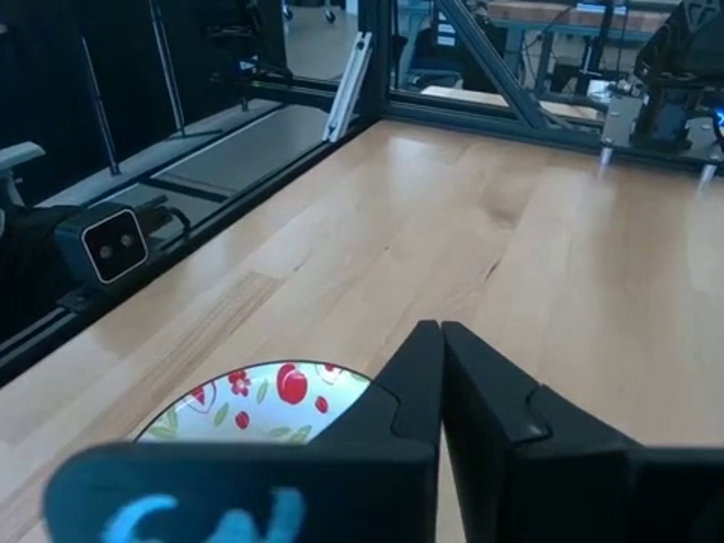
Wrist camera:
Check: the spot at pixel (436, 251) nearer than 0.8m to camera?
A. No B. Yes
B. Yes
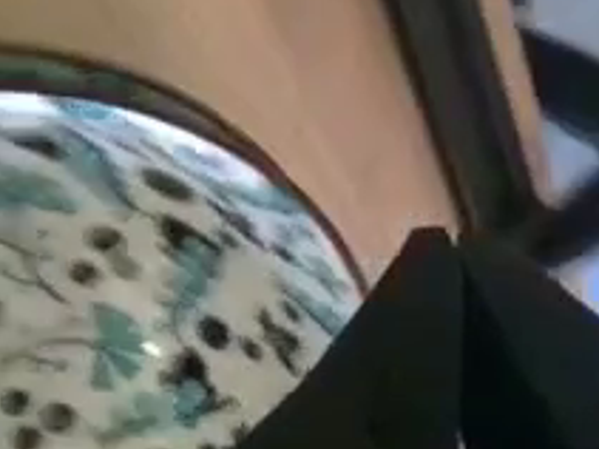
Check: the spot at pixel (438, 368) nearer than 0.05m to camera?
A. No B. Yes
A. No
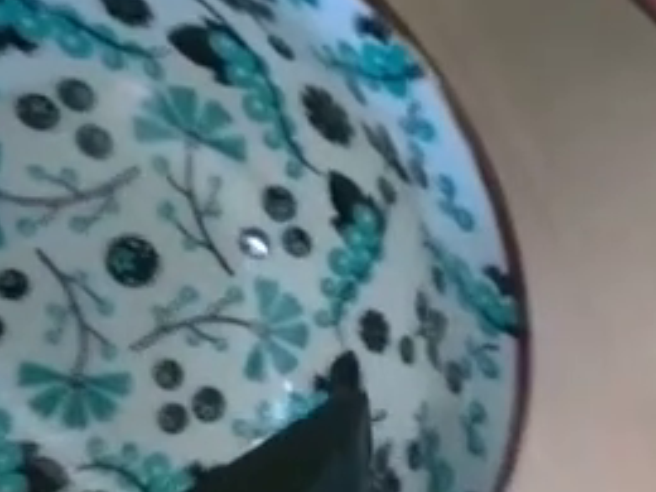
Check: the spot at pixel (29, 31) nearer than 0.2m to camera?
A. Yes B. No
A. Yes
